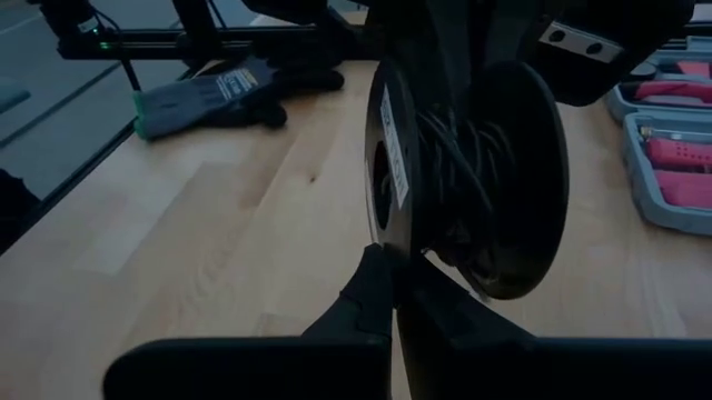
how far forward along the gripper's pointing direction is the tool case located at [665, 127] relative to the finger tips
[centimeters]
21.8 centimeters
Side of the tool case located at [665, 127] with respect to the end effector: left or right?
right
